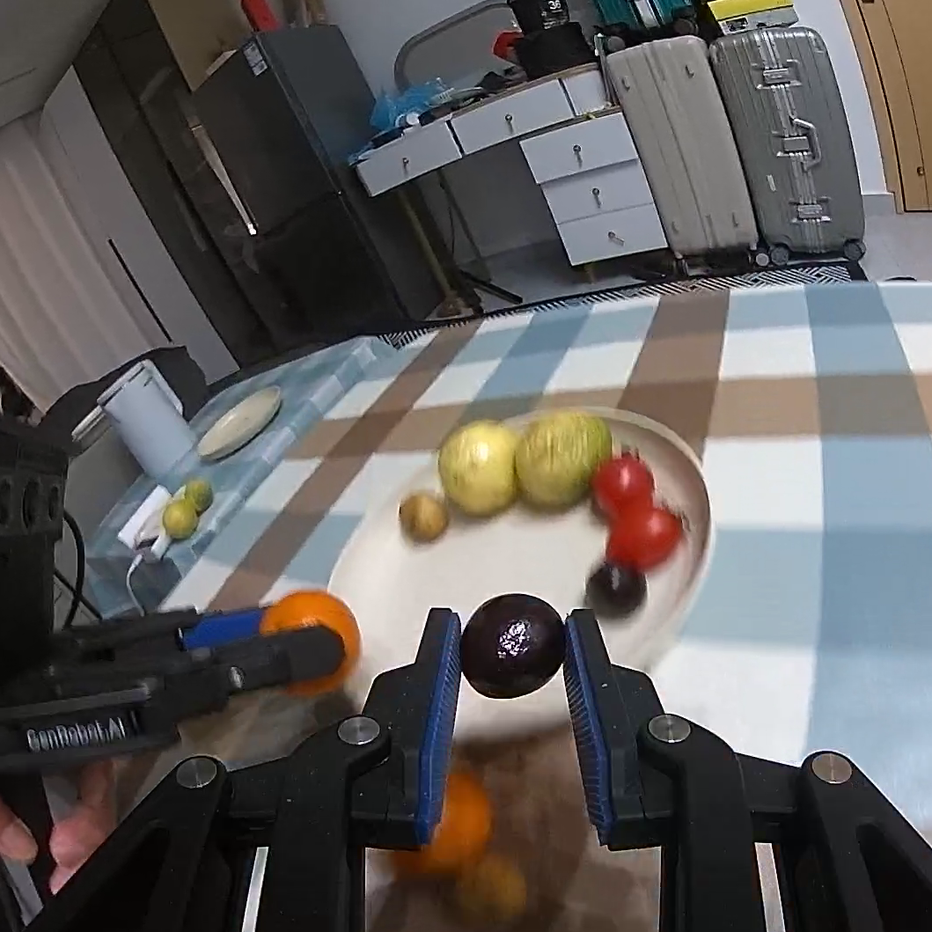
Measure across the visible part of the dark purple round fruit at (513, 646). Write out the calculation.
Physical size ≈ 2.4 cm
Opposite edges: (513, 593), (513, 699)
Apparent size = 699 − 593 = 106 px
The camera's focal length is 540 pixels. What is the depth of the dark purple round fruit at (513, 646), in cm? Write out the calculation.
Depth = focal length × physical size ÷ apparent size = 540 × 2.4 ÷ 106 = 12.2 cm
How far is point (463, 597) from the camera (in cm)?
26.9
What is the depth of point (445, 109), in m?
1.531
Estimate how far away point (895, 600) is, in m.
0.174
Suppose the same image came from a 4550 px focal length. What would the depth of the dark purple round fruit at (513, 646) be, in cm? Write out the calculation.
Depth = focal length × physical size ÷ apparent size = 4550 × 2.4 ÷ 106 = 103.0 cm
